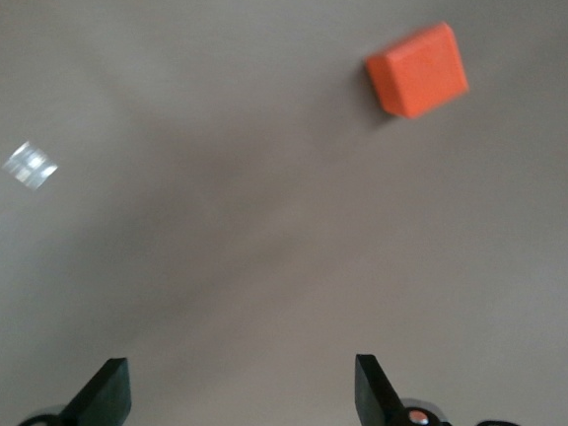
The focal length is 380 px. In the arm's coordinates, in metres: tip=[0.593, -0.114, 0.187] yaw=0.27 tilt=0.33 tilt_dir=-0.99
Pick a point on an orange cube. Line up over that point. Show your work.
Orange cube: pixel (418, 70)
Going straight down, the gripper lands at: (233, 203)
Gap right in the picture ≈ 0.138 m
Gap up in the picture ≈ 0.111 m
Picture right, in the arm's axes = (cos(yaw), sin(yaw)) = (cos(0.27), sin(0.27)) = (0.964, 0.267)
Picture up, in the arm's axes = (-sin(yaw), cos(yaw)) = (-0.267, 0.964)
Move = gap right × picture right + gap up × picture up = 0.138 × (0.964, 0.267) + 0.111 × (-0.267, 0.964) = (0.103, 0.144) m
Target = tip + move = (0.593, -0.114) + (0.103, 0.144) = (0.696, 0.030) m
Distance to move = √(0.103² + 0.144²) = 0.177 m
Lined up already (within 0.02 m)? 0.177 ≥ 0.02, so no
